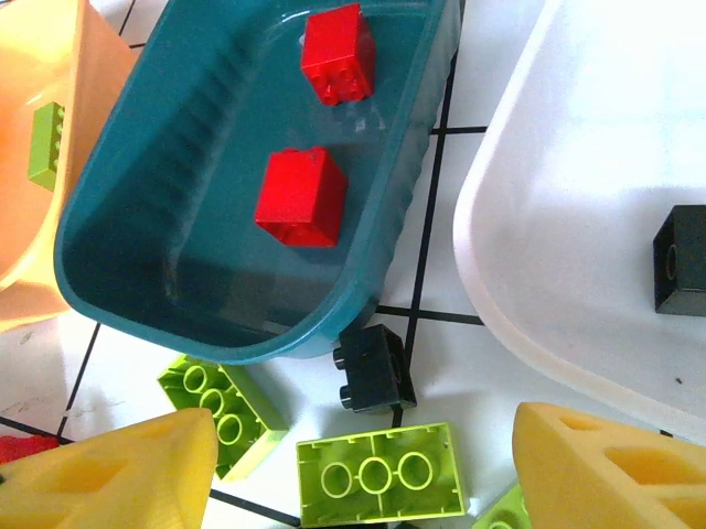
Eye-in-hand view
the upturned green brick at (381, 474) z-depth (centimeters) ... 16.9
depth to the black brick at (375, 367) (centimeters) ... 16.9
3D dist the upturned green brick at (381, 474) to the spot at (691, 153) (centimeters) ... 18.4
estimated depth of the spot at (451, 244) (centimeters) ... 20.9
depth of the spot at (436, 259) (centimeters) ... 20.9
